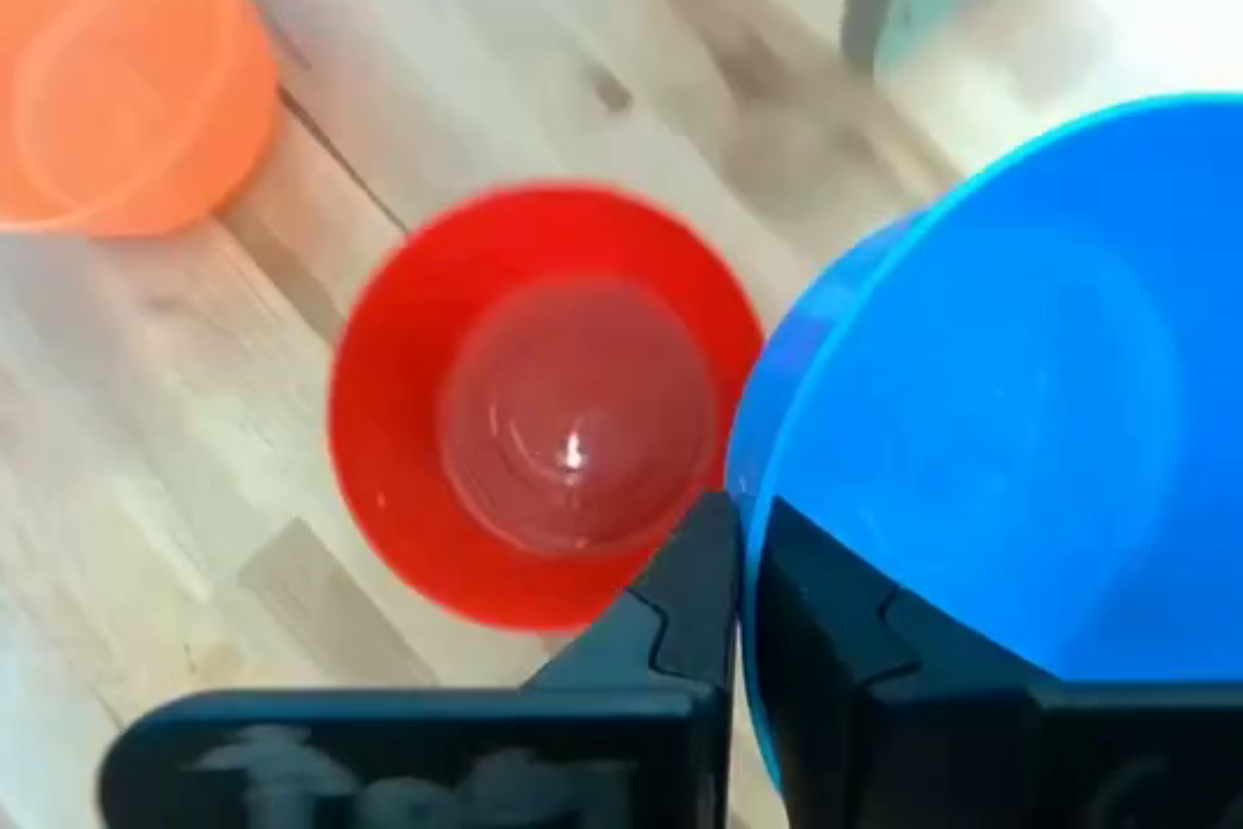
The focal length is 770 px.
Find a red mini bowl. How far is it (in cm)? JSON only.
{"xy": [553, 338], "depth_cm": 24.4}
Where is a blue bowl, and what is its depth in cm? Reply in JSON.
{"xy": [1089, 406], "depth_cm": 14.8}
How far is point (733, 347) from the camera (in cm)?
22.0
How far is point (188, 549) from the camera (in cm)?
25.0
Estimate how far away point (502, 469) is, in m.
0.242
